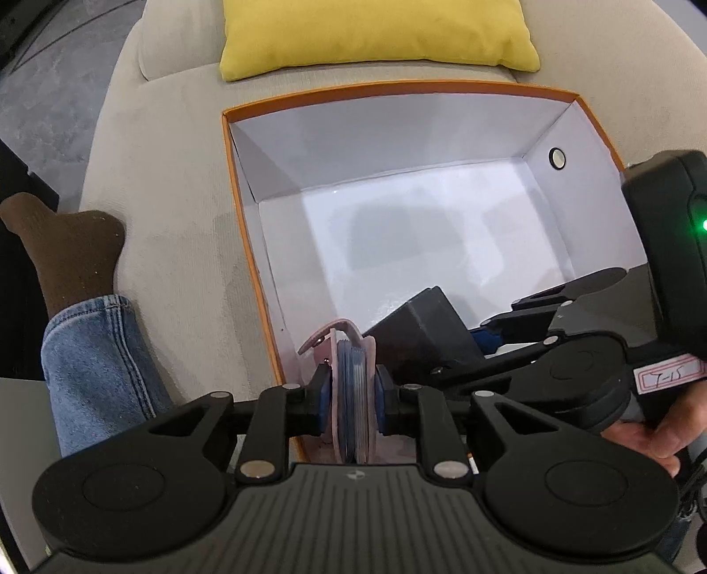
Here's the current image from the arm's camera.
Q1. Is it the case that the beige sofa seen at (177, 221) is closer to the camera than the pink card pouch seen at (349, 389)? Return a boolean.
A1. False

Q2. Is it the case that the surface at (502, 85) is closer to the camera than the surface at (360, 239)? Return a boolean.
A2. True

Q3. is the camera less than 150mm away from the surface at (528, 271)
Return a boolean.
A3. False

